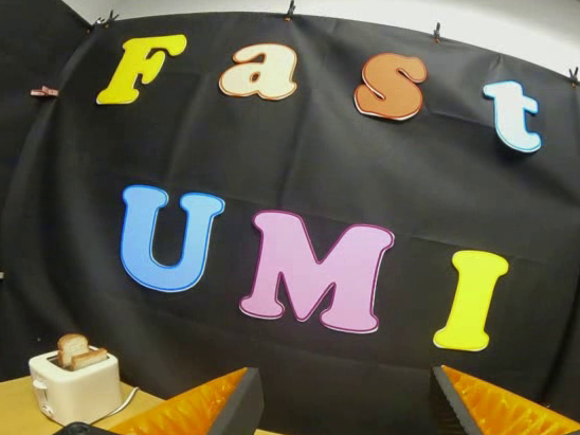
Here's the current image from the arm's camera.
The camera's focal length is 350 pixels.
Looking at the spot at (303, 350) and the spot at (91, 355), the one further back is the spot at (303, 350).
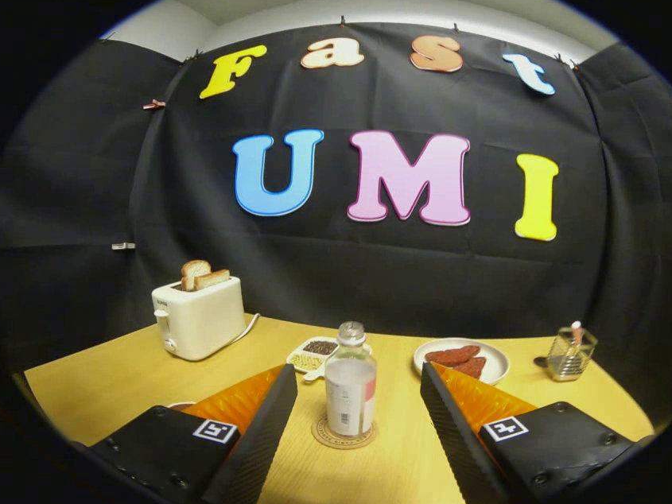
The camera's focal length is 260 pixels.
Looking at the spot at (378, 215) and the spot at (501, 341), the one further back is the spot at (378, 215).
